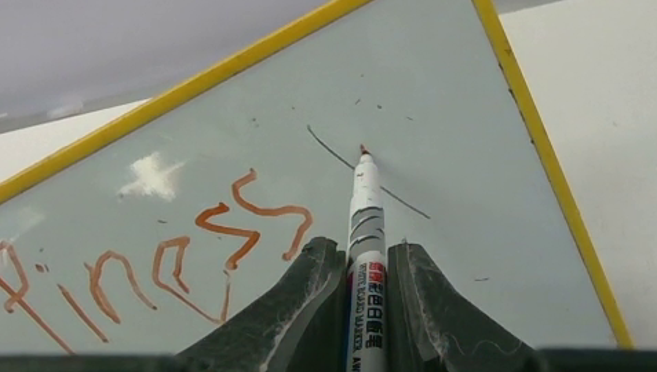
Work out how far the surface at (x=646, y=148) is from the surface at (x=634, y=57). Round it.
Approx. 8 centimeters

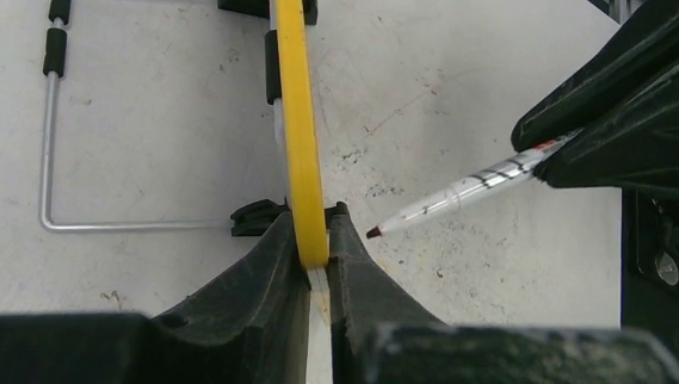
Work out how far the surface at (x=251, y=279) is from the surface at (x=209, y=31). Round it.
Approx. 28 centimeters

